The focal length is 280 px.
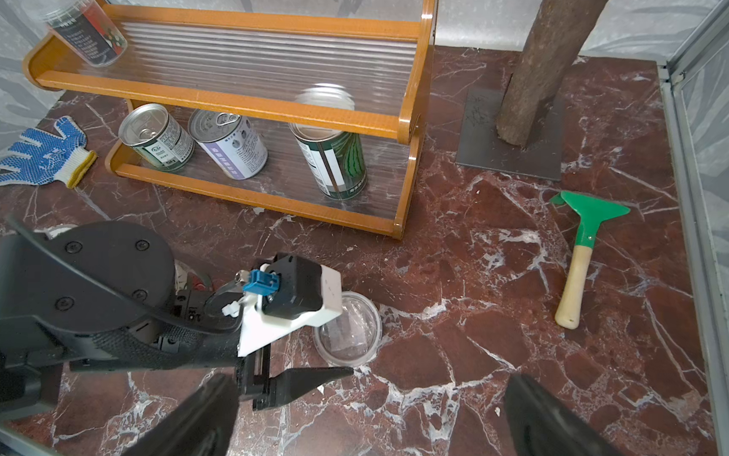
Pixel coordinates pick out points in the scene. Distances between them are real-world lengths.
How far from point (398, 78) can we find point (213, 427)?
0.999ft

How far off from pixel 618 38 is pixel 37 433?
3.268ft

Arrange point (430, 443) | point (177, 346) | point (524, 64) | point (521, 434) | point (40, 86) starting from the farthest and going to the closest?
point (40, 86), point (524, 64), point (430, 443), point (177, 346), point (521, 434)

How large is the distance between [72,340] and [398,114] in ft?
0.905

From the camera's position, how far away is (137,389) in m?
0.365

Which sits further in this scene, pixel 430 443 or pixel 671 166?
pixel 671 166

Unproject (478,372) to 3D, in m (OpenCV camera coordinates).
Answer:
(0.129, 0.152, 0.321)

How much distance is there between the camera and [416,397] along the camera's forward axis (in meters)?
0.321

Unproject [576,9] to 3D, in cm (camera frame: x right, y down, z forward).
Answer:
(20.3, -19.5, 26.5)

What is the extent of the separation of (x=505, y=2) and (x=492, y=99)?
0.167 m

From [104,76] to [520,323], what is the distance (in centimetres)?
58.2

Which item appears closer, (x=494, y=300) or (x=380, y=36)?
(x=380, y=36)

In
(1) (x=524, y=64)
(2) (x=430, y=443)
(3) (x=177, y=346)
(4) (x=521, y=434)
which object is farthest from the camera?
(1) (x=524, y=64)

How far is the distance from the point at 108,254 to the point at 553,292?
41.4cm

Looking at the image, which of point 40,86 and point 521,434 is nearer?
point 521,434

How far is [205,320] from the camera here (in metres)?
0.218

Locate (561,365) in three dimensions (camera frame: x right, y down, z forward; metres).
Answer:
(0.218, 0.141, 0.313)

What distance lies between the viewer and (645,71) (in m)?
0.440

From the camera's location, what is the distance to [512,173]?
40.3 cm

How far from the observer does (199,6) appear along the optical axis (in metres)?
0.633

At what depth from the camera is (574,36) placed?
284 mm

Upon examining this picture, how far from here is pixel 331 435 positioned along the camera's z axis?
0.319 m

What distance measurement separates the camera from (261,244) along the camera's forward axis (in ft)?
1.370
